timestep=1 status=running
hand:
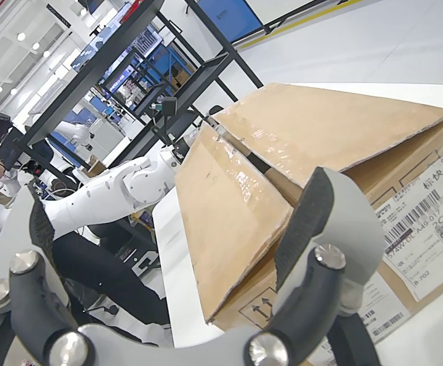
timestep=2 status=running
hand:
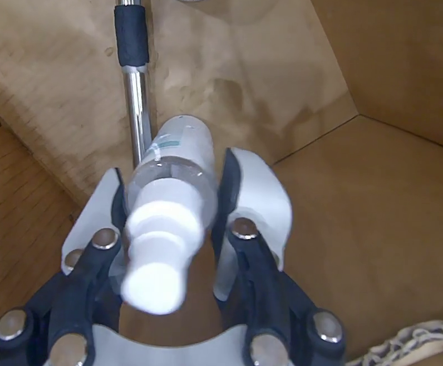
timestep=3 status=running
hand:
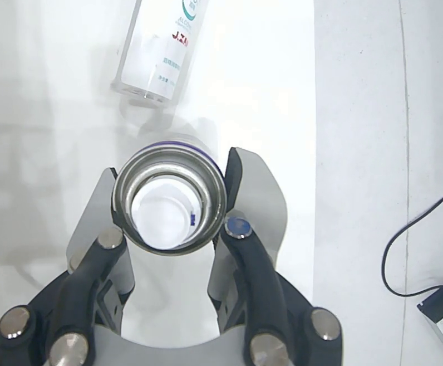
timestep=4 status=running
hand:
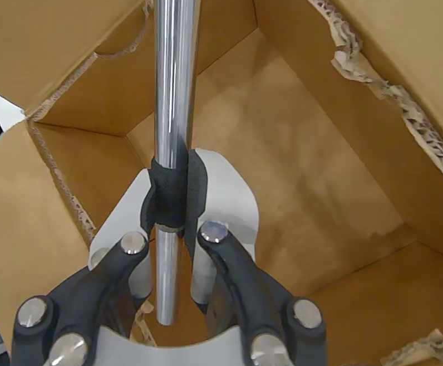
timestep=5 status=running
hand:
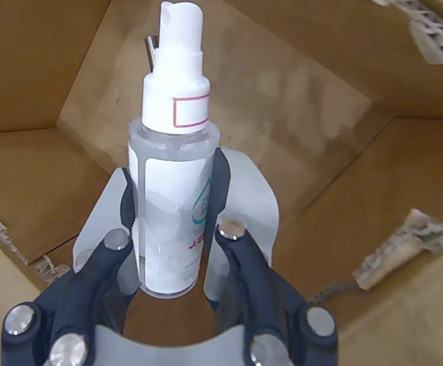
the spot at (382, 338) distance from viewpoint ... 12.4 cm
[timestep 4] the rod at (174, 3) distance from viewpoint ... 8.1 cm
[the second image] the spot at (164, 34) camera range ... 16.3 cm
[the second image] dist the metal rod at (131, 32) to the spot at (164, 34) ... 2.5 cm
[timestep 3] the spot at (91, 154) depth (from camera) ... 18.9 cm
